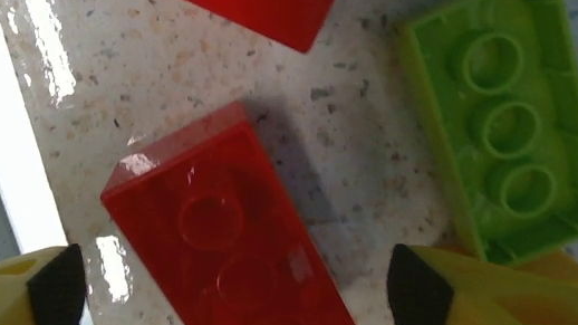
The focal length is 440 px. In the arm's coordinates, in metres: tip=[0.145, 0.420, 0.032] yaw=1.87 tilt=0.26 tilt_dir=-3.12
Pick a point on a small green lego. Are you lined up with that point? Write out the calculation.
Small green lego: pixel (489, 58)
Going straight down, the gripper lands at: (235, 267)
Offset right in the image ≈ 0.058 m
Offset up in the image ≈ 0.042 m
Image right, in the arm's axes = (cos(yaw), sin(yaw)) = (cos(1.87), sin(1.87)) = (-0.295, 0.956)
Image up, in the arm's axes = (-sin(yaw), cos(yaw)) = (-0.956, -0.295)
Move = offset right * image right + offset up * image up = 0.058 * (-0.295, 0.956) + 0.042 * (-0.956, -0.295) = (-0.057, 0.043) m
Goal = tip + move = (0.145, 0.420) + (-0.057, 0.043) = (0.088, 0.463) m
Distance to move = sqrt((-0.057)^2 + 0.043^2) = 0.071 m
Lined up (within 0.02 m)? 0.071 >= 0.02, so no
